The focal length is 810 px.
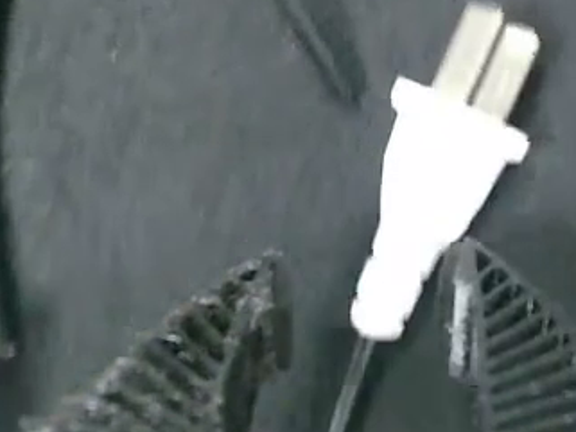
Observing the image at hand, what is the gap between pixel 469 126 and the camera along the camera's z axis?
131 millimetres

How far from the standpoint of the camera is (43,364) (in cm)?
14.8

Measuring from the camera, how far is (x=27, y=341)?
0.147 metres

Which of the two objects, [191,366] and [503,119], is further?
[503,119]

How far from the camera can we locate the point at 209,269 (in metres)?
0.144

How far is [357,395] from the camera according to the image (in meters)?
0.142

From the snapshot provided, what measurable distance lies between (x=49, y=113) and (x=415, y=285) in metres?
0.070

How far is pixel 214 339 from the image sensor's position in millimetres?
97

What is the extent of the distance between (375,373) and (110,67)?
7.0 centimetres

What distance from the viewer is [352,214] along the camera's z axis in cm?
14.1

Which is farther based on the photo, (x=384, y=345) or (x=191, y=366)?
(x=384, y=345)

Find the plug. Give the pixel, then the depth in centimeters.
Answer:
(438,167), 13.2 centimeters

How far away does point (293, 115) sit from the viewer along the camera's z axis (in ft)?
0.463

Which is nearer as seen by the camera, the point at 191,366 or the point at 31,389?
the point at 191,366

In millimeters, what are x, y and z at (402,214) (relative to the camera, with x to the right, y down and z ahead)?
(19, 0, 135)

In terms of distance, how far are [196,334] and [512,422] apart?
0.125 ft

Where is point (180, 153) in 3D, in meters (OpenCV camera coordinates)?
(-0.019, -0.011, 0.143)

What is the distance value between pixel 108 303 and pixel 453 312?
62 mm
